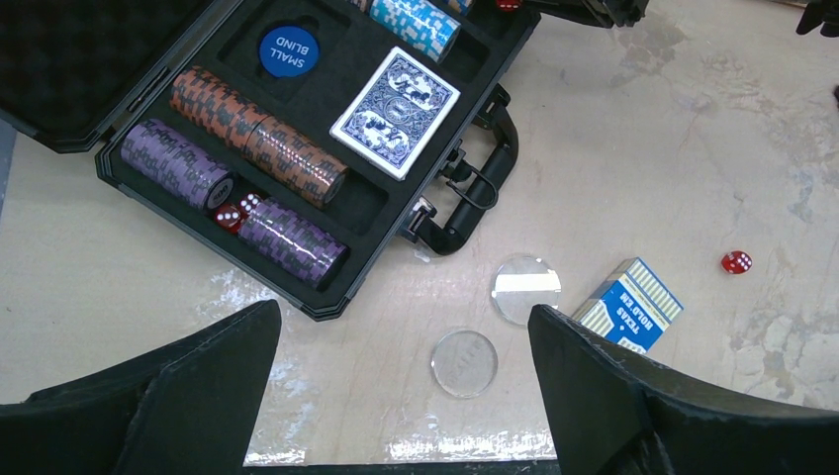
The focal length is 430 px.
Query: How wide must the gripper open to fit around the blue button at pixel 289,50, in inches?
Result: ~1.9 in.
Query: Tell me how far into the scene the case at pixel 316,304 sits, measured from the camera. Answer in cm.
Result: ~31.5 cm.
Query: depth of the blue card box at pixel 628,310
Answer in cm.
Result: ~38.7 cm.
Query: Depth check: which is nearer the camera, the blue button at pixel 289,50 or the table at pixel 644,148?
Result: The blue button.
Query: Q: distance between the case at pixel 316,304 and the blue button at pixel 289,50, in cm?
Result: ~21.2 cm.
